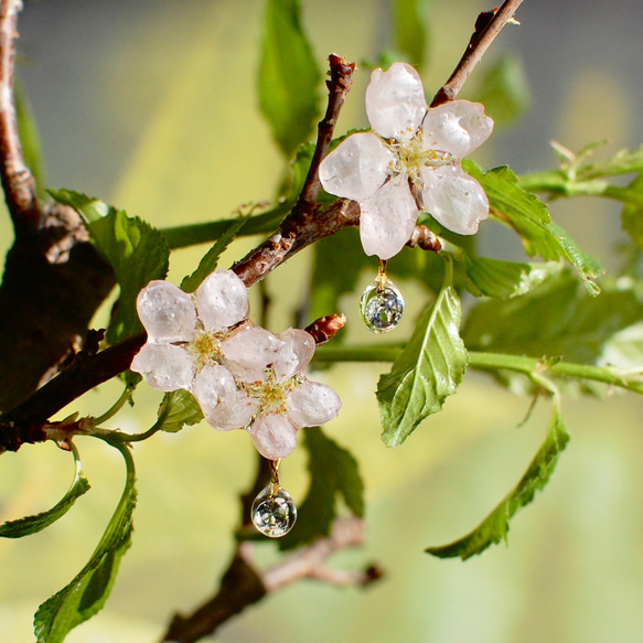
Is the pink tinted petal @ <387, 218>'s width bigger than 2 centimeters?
nope
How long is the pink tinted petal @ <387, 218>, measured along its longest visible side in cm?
It comes to about 1.0 centimeters.
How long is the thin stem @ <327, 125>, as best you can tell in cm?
Best guess, 1.9 centimeters.
